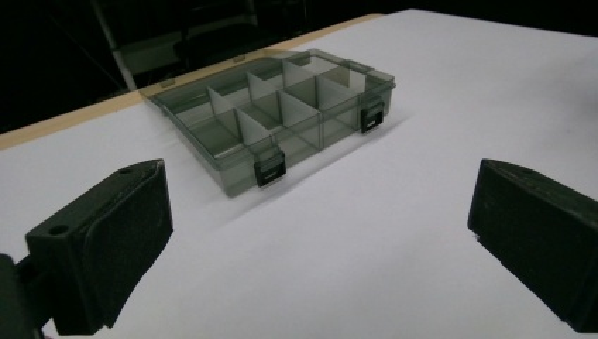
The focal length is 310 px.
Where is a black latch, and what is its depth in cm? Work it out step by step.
Position in the image: (271, 167)
Opposite edges: (255, 176), (283, 162)
Span in pixels = sqrt((283 - 255)^2 + (176 - 162)^2) = 31 px
Actual span: about 2.6 cm
Depth = focal length * actual span / span in pixels = 310 * 2.6 / 31 = 26.0 cm
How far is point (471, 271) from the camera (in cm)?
18.1
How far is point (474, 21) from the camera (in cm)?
56.0
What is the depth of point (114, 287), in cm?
6.6
